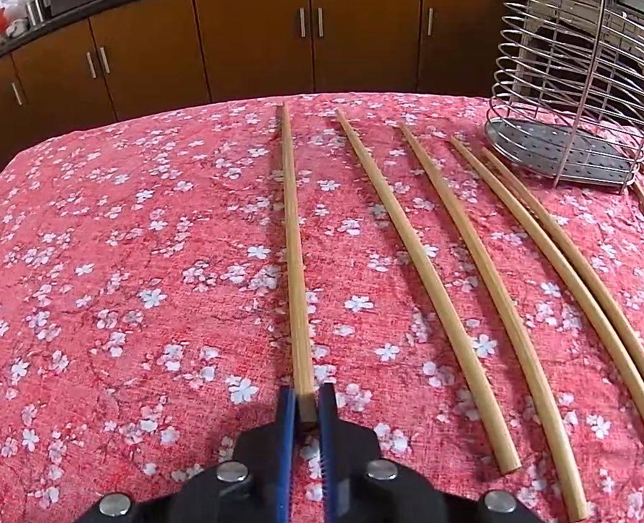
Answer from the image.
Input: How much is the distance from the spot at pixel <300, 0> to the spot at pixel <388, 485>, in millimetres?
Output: 1313 millimetres
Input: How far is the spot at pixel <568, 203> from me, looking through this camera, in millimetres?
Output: 210 millimetres
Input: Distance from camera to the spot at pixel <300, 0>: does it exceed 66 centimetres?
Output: yes
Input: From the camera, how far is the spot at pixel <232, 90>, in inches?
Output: 48.5 inches
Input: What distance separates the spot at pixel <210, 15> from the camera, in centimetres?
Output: 102.0 centimetres
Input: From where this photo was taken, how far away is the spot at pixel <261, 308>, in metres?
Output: 0.153 metres
